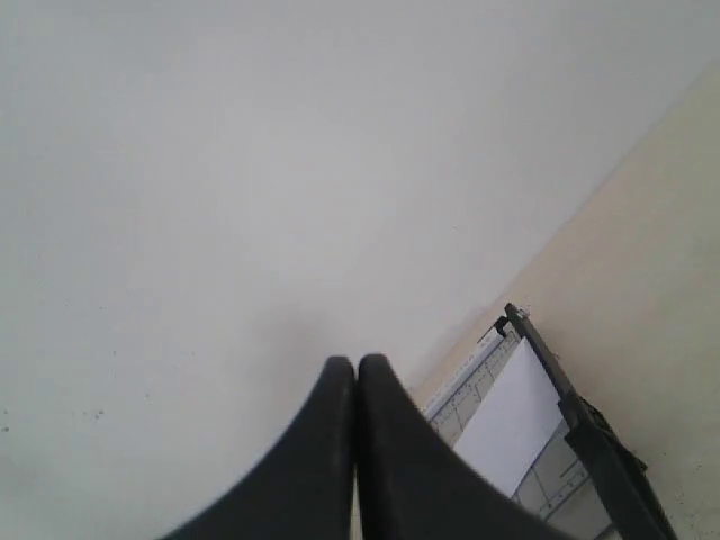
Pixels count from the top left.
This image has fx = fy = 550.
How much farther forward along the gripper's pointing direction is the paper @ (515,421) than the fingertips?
259 mm.
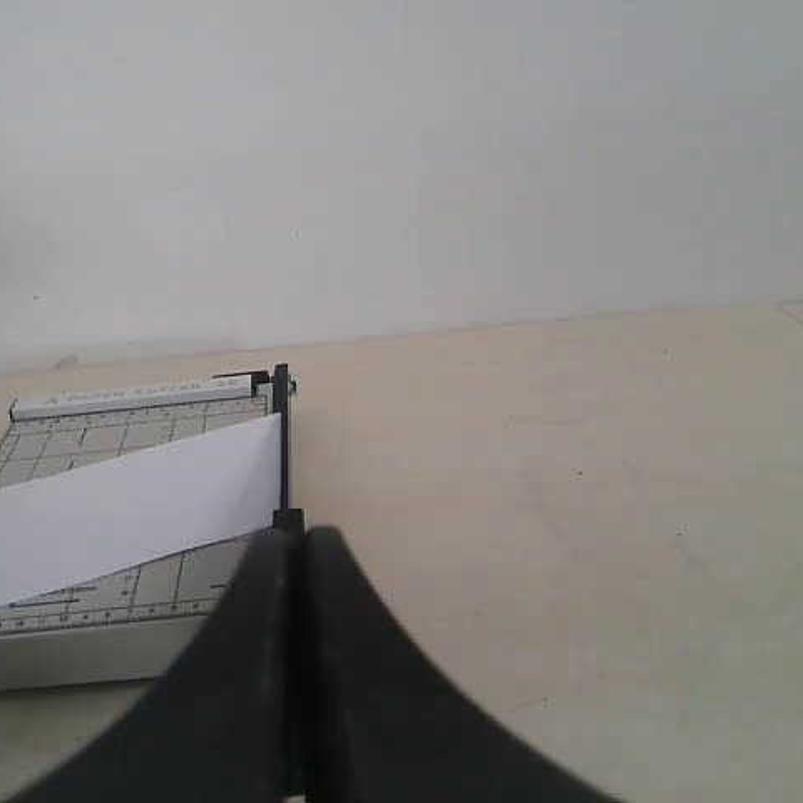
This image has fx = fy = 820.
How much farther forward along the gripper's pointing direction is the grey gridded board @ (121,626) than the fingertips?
200 mm.
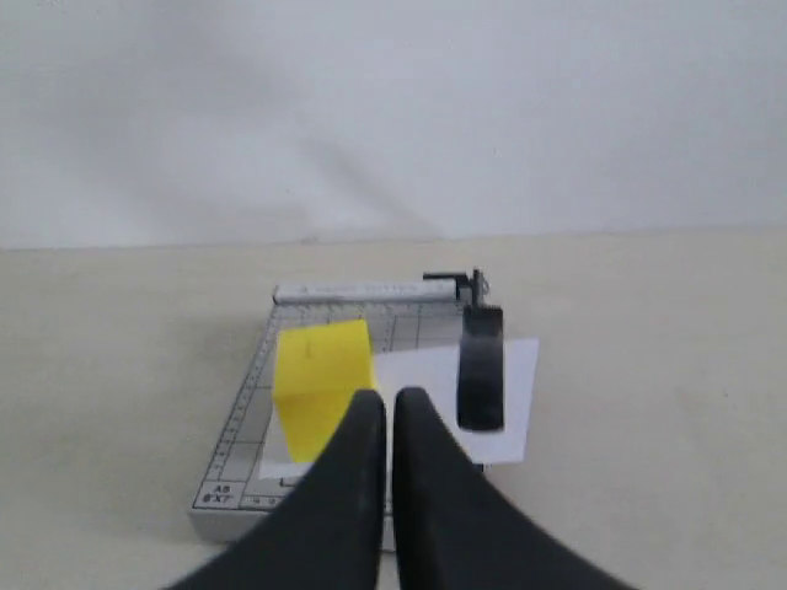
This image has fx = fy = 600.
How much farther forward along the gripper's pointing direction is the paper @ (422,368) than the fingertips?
293 mm.
